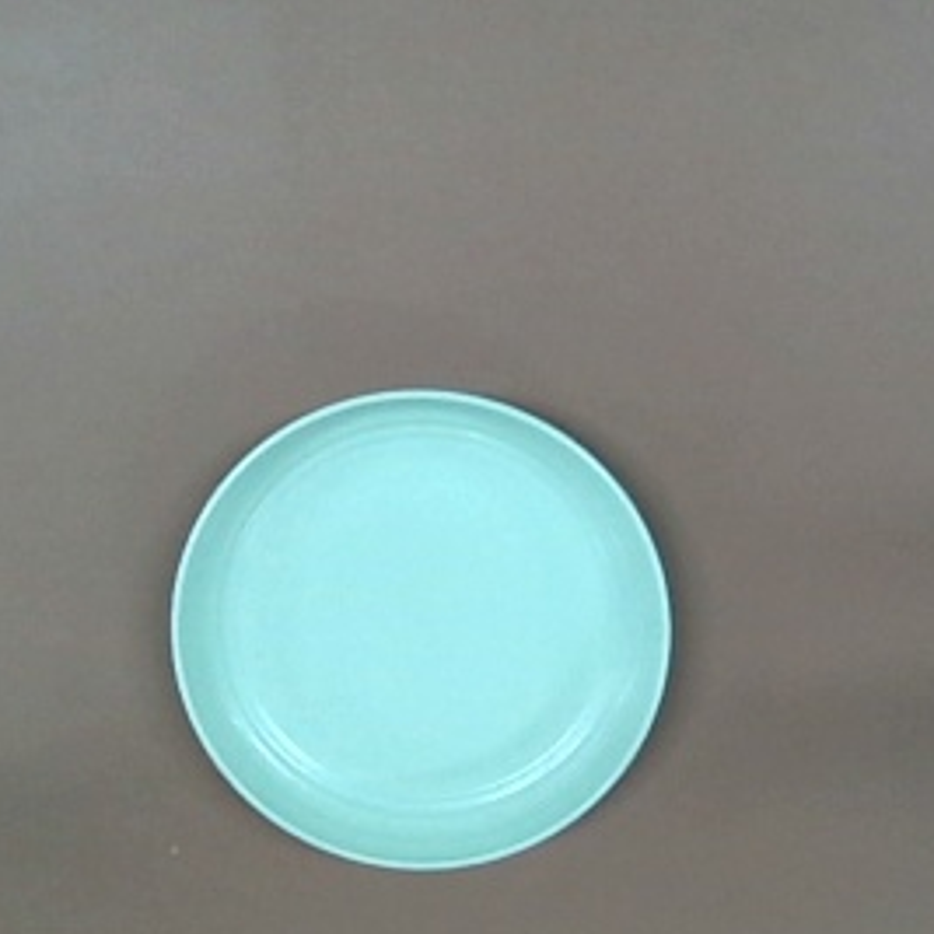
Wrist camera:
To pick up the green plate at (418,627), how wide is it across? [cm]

20.0

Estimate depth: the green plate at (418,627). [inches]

22.1

